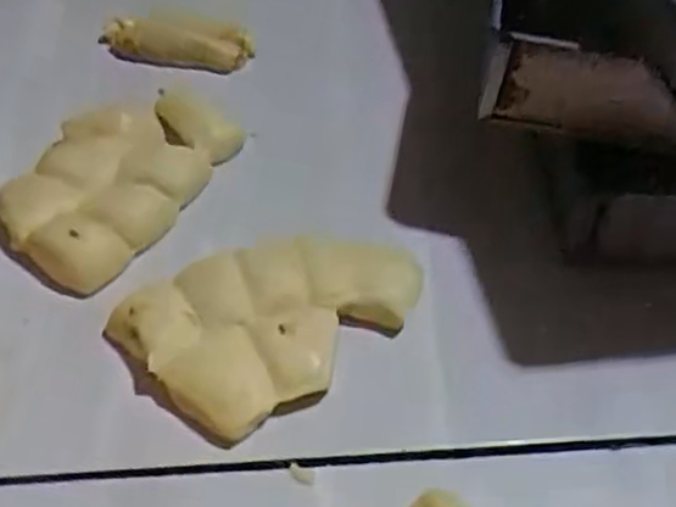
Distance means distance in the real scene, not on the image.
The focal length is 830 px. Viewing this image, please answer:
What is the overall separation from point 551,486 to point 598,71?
215mm

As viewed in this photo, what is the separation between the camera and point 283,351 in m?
0.41

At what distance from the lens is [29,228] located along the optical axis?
1.515 feet

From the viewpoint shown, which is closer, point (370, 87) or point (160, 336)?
point (160, 336)

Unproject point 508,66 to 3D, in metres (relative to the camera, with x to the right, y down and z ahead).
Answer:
(0.091, -0.100, 0.441)

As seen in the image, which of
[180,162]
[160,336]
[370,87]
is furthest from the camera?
[370,87]

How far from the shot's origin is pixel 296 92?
3.287 feet

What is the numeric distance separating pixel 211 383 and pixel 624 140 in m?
0.26

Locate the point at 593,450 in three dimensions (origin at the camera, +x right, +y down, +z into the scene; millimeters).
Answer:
(126, 97, 406)

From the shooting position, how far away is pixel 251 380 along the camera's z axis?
0.39 m

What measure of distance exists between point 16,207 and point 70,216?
0.03m

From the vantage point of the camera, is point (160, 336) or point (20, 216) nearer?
point (160, 336)

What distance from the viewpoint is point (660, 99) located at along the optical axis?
16.95 inches

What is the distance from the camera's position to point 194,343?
400 mm

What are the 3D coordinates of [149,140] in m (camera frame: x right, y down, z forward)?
(-0.116, -0.069, 0.514)

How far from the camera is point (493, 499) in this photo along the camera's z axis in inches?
15.55

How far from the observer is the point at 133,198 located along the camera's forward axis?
46.5cm

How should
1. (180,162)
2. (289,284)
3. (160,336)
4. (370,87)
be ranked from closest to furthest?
1. (160,336)
2. (289,284)
3. (180,162)
4. (370,87)

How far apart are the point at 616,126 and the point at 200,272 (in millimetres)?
242

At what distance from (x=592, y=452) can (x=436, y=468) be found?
3.14 inches

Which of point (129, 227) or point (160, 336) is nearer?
point (160, 336)

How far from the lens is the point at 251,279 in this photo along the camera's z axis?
0.44 metres

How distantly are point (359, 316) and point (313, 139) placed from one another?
1.925ft
